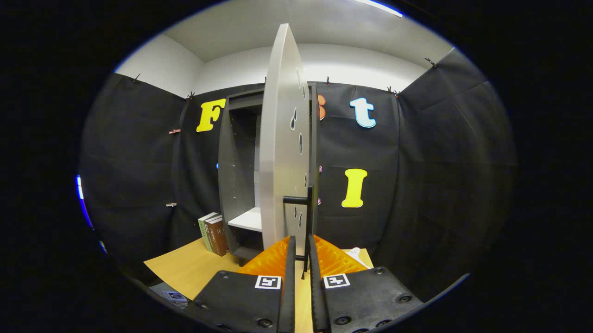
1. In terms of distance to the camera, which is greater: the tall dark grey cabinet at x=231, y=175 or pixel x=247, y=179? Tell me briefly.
Pixel x=247, y=179 lies farther out.
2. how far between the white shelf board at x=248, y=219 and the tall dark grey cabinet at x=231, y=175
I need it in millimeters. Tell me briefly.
I'd say 231 mm.
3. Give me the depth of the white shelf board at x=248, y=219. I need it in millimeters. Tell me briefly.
I'd estimate 610 mm.
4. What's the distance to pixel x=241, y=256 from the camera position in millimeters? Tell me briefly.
Roughly 533 mm.
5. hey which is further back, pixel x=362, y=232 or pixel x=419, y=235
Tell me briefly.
The farther one is pixel x=362, y=232.
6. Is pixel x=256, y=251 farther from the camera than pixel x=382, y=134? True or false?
False
